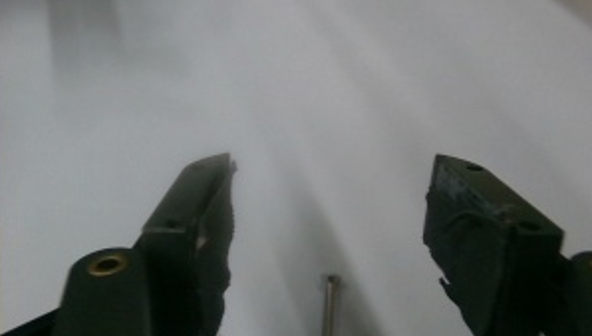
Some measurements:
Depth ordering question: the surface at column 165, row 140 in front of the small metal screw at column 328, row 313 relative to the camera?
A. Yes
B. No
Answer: B
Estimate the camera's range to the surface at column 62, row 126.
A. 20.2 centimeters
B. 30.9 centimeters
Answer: A
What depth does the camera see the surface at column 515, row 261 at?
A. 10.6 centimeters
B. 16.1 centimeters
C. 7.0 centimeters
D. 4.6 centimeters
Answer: C
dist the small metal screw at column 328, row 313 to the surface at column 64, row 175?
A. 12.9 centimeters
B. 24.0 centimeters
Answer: A
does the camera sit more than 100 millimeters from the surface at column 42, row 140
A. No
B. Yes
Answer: B
